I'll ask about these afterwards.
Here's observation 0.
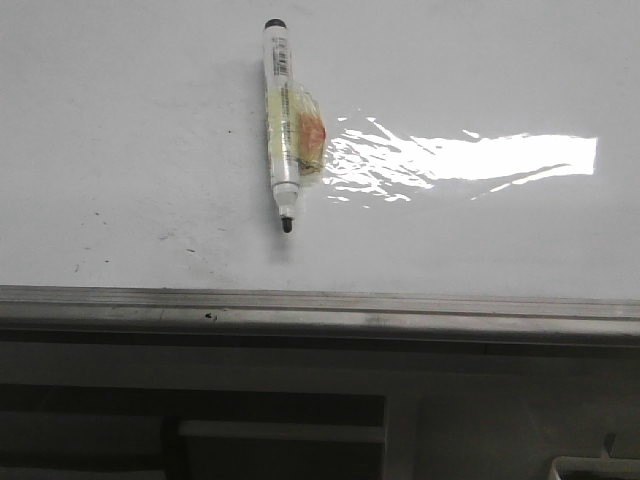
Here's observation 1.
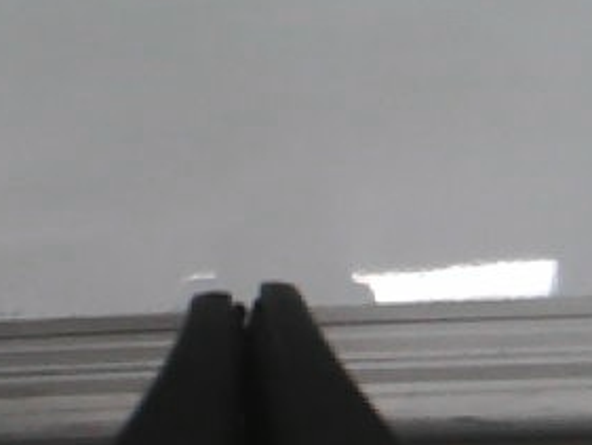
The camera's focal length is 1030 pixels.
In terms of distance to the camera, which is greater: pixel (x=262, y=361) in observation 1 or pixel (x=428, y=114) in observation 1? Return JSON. {"estimate": "pixel (x=428, y=114) in observation 1"}
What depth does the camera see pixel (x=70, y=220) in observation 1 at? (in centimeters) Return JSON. {"estimate_cm": 20.6}
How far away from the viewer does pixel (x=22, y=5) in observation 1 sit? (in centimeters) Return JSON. {"estimate_cm": 20.3}
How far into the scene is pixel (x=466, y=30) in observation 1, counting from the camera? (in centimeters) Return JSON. {"estimate_cm": 20.4}
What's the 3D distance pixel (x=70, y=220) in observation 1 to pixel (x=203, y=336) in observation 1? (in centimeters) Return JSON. {"estimate_cm": 10.9}
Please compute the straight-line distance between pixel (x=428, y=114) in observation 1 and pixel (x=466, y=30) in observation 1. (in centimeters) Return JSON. {"estimate_cm": 1.9}
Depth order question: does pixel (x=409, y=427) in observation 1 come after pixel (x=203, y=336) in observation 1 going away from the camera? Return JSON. {"estimate": true}
